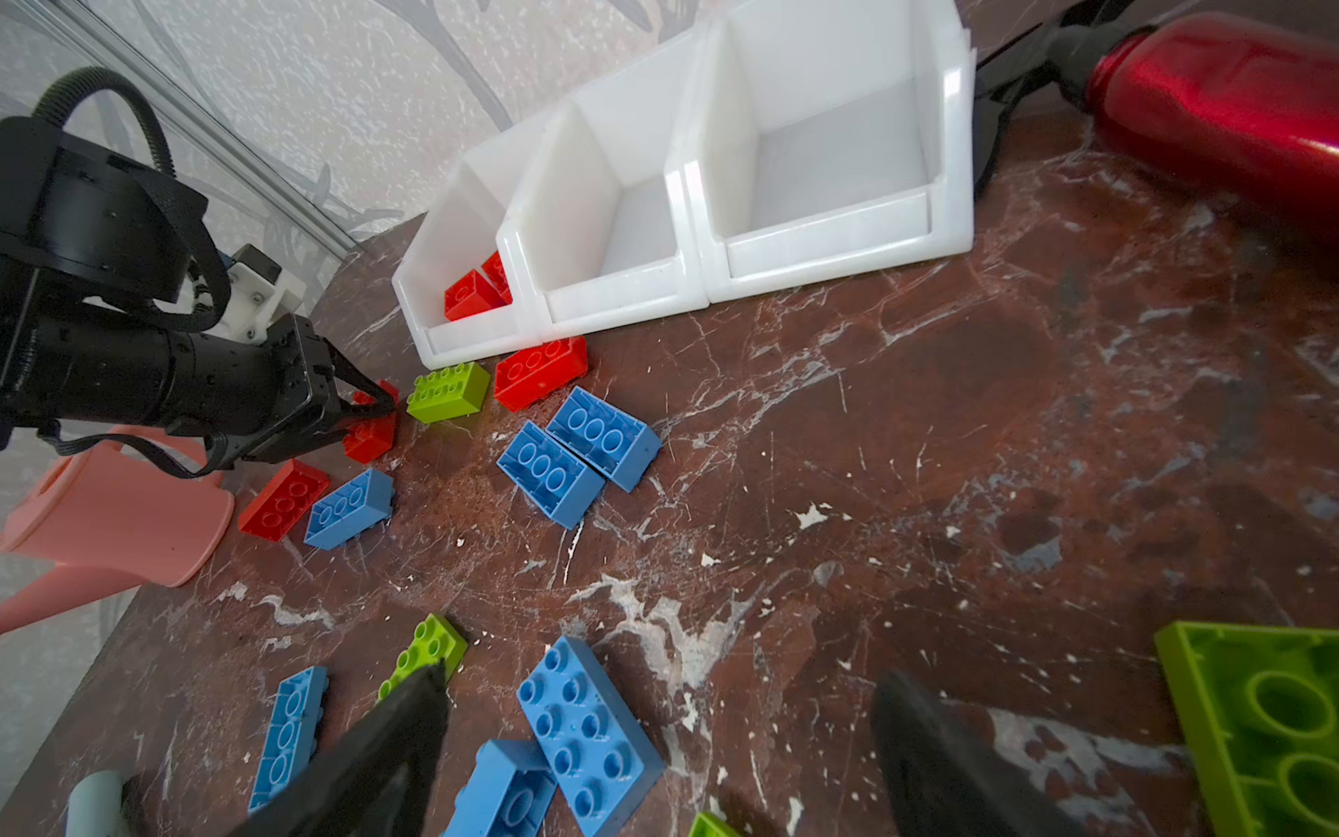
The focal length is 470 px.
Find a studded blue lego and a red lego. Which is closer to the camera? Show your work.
Studded blue lego: at (541, 466), depth: about 27.3 cm
Red lego: at (546, 367), depth: about 30.6 cm
Comparison: 27.3 < 30.6
Answer: studded blue lego
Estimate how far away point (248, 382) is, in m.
0.292
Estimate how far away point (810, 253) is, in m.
0.228
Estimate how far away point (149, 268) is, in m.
0.238
